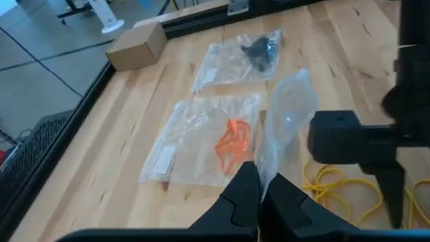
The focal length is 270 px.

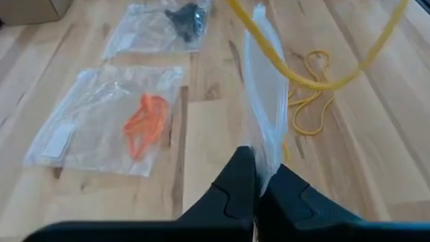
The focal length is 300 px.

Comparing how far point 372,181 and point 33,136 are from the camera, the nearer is point 372,181.
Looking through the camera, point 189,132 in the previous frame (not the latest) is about 0.409 metres away.
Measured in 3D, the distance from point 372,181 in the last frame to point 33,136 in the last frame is 0.371 metres.
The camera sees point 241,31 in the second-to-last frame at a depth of 0.591 metres.
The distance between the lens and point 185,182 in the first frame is 0.345 metres.
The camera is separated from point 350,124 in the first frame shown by 0.201 metres.
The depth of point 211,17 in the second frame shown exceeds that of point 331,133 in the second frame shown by 0.177 metres.
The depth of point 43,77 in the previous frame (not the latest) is 2.884 metres.
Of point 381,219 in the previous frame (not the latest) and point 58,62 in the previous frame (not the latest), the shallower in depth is point 381,219 in the previous frame (not the latest).
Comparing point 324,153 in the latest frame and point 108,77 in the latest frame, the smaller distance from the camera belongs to point 324,153 in the latest frame.
